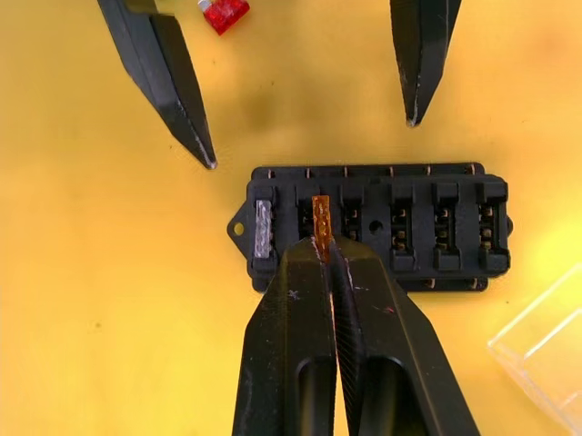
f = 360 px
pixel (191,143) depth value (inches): 4.5
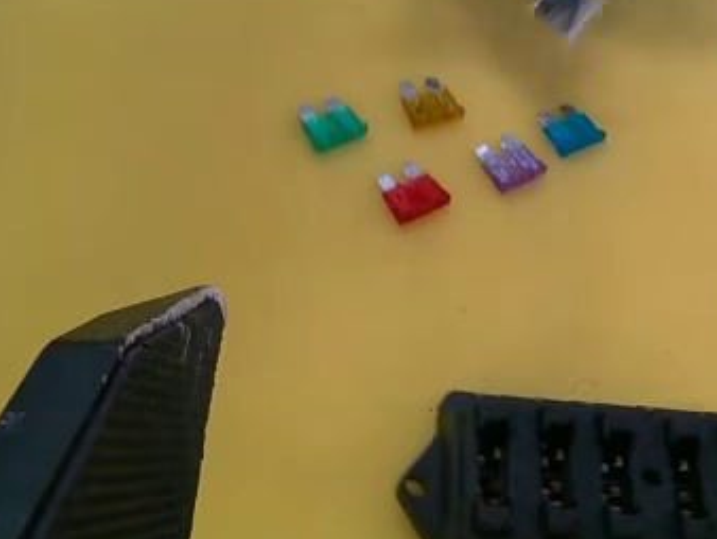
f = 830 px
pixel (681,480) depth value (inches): 7.6
